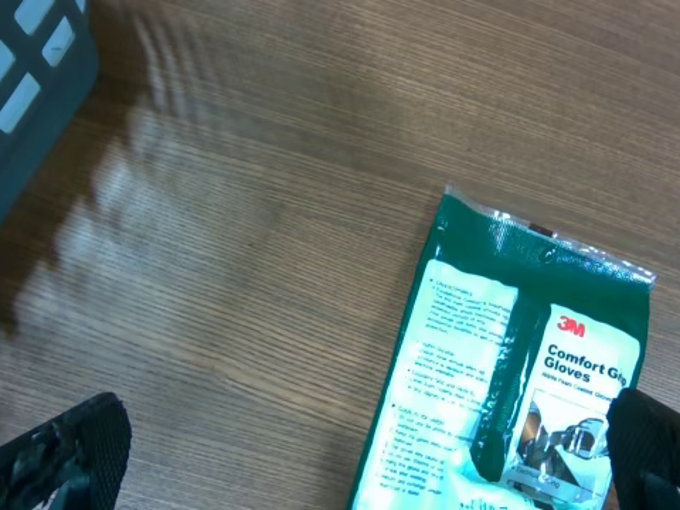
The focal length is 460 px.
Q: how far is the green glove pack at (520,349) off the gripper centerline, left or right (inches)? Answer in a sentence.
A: The lateral move that lines the hand up with the green glove pack at (520,349) is 3.1 inches to the right.
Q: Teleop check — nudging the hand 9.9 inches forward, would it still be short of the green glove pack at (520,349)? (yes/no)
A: no
